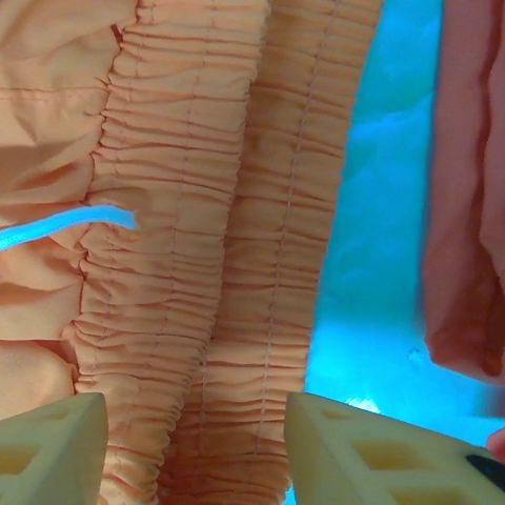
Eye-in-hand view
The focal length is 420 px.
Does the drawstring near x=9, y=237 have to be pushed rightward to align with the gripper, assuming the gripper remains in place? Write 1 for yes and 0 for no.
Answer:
1
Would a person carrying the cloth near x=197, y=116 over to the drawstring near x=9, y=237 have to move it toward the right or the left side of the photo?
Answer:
Left.
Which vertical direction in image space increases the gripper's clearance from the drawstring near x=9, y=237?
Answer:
Down.
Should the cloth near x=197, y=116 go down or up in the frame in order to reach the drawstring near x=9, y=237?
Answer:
Down.
